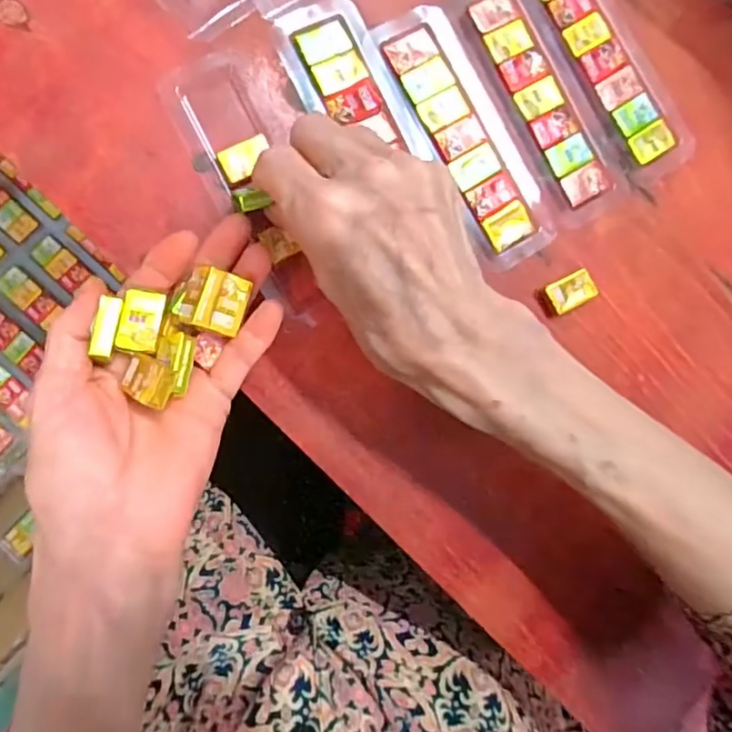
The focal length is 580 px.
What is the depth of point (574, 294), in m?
0.303
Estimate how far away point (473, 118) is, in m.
0.294
